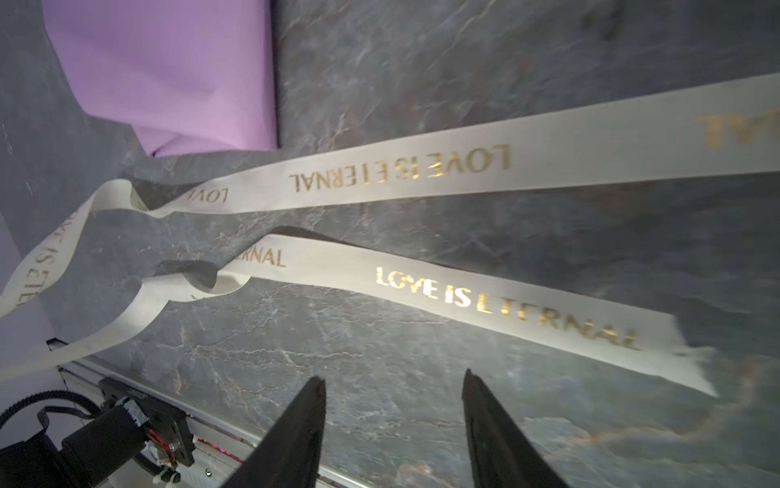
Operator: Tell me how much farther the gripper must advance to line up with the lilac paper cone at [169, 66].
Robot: about 9.4 cm
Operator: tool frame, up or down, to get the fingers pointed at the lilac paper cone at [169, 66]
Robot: up
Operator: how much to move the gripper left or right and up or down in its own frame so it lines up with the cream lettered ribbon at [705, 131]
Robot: right 9.7 cm and up 7.6 cm
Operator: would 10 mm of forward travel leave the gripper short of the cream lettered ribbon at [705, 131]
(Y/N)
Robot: Y
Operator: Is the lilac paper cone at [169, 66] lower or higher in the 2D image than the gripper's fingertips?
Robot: higher
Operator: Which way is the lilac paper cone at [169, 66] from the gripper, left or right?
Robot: left
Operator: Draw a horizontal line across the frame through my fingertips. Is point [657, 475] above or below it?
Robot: below
